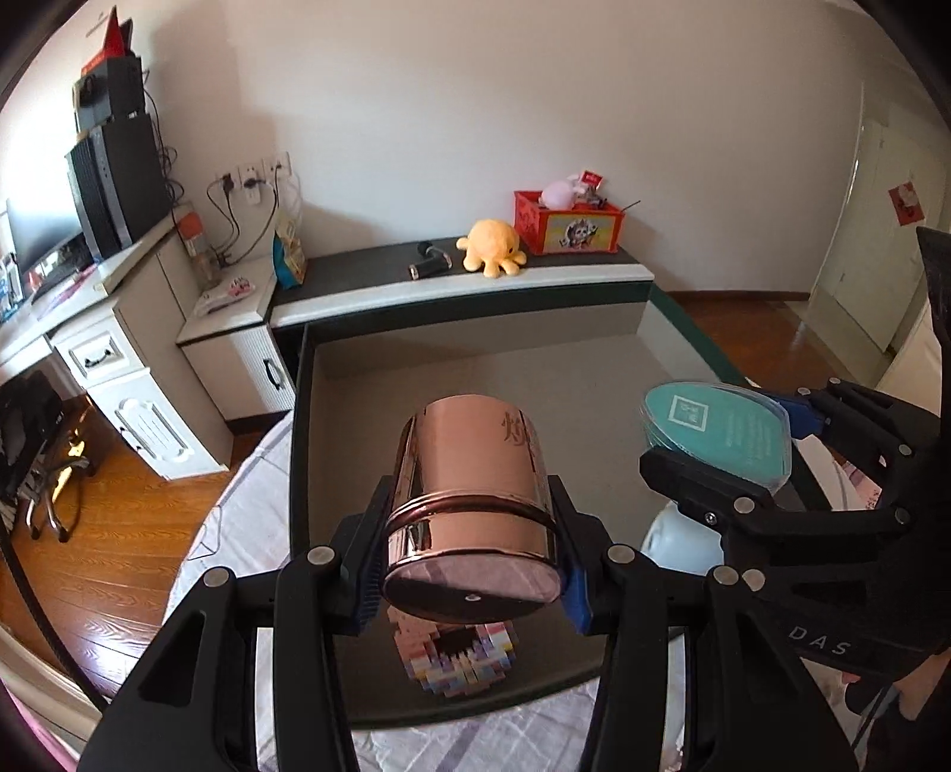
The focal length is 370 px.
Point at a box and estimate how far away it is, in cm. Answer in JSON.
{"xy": [582, 228], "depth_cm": 106.2}
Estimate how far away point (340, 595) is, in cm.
6.7
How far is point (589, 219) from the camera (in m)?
1.040
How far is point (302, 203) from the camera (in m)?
0.972
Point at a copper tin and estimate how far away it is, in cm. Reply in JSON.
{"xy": [470, 526], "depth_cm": 7.4}
